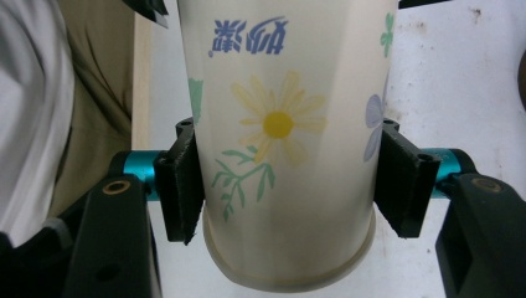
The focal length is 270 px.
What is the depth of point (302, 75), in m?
0.065
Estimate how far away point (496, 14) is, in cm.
21.9
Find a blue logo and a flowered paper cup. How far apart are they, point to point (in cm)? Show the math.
Blue logo: pixel (263, 40), depth ≈ 6.2 cm
Flowered paper cup: pixel (287, 57), depth ≈ 6.3 cm
Difference in the image plane ≈ 0.7 cm
Depth difference = 6.3 − 6.2 = 0.1 cm
Total distance = √(difference in the image plane² + depth difference²) = √(0.7² + 0.1²) = 0.7 cm
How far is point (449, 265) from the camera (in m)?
0.071
